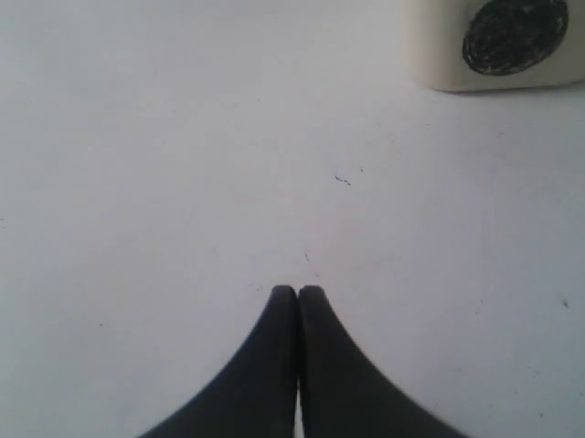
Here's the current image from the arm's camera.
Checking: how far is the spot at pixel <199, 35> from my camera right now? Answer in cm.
50.4 centimeters or so.
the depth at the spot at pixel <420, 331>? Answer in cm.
Somewhere near 23.4 centimeters.
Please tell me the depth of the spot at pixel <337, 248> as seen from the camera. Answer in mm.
I'd estimate 277 millimeters.
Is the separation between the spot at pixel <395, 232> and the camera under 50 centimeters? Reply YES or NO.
YES
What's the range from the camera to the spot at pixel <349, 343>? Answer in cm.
Its depth is about 8.5 centimeters.
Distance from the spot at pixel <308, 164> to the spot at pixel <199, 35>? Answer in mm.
That's roughly 258 millimeters.
